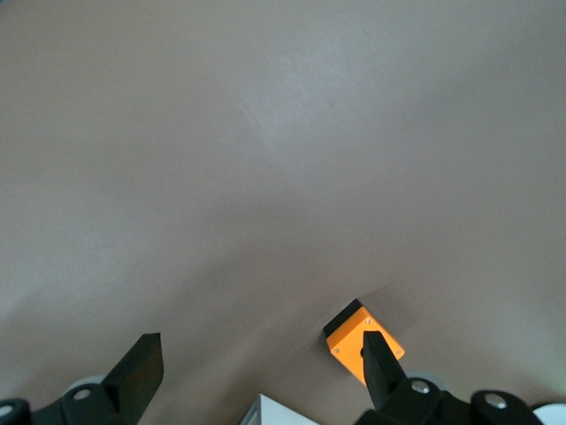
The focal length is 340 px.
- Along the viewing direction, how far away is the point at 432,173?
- It's about 48.7 cm away.
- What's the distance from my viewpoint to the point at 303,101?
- The depth is 46.2 cm.
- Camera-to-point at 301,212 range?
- 48.6 cm or so.
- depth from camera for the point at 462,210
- About 49.8 cm from the camera.
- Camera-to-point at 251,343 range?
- Close to 51.3 cm.
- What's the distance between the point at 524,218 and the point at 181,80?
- 53.0 cm or so.
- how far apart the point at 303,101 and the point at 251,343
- Just about 35.9 cm.
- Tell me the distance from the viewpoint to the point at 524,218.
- The camera is 50.6 cm from the point at 524,218.
